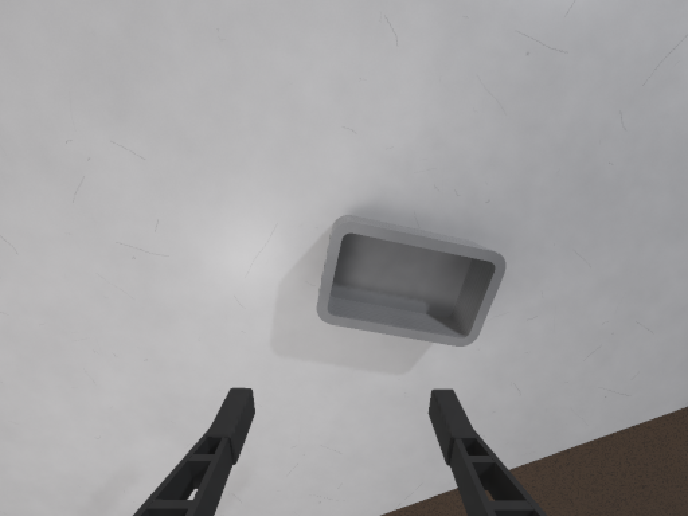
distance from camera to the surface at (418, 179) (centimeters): 18.4
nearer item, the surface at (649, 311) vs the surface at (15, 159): surface at (15, 159)
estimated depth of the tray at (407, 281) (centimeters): 20.3
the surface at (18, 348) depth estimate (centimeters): 21.4
